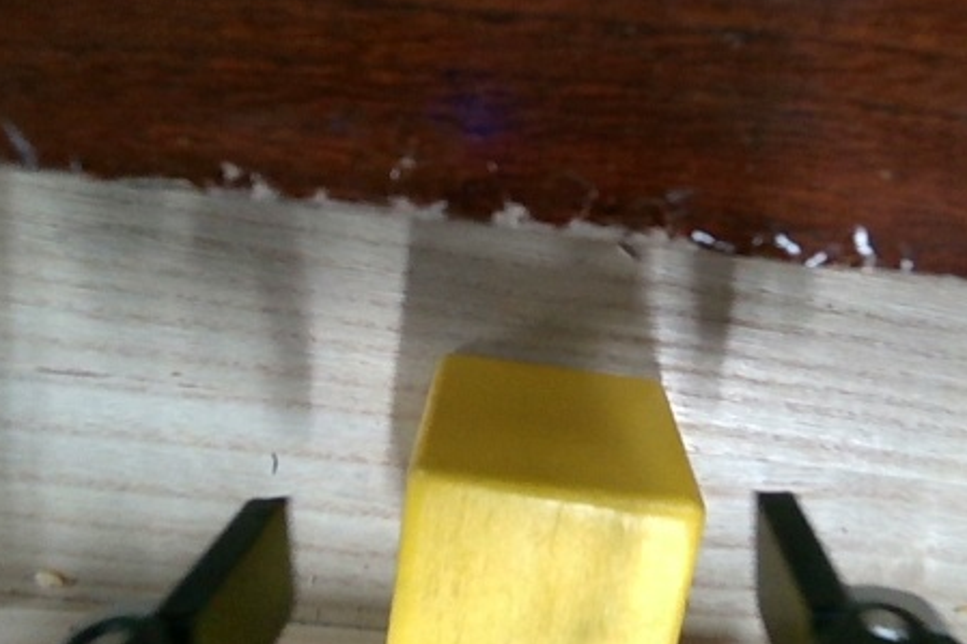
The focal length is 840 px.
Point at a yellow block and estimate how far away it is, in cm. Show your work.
Pixel: (552, 530)
Edges: (401, 535), (689, 572)
Apparent span = √((689 - 401)² + (572 - 535)²) = 290 px
True span ≈ 4.6 cm
Depth = focal length · true span / apparent span = 840 · 4.6 / 290 = 13.3 cm
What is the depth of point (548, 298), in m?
0.176
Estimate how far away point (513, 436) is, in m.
0.143
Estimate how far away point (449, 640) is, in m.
0.131
